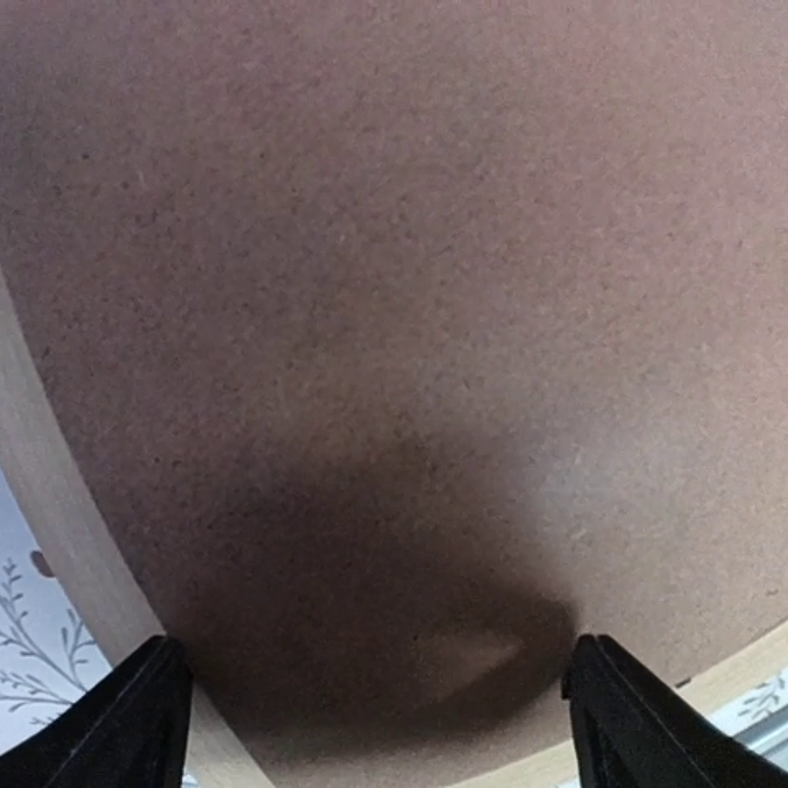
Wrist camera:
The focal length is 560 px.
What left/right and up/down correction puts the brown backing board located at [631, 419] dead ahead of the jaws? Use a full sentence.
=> To face the brown backing board located at [631, 419] head-on, the hand should translate 0.050 m to the right and 0.036 m up.
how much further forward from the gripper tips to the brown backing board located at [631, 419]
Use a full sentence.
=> In the pointing direction, the distance still to close between the jaws and the brown backing board located at [631, 419] is 0.029 m.
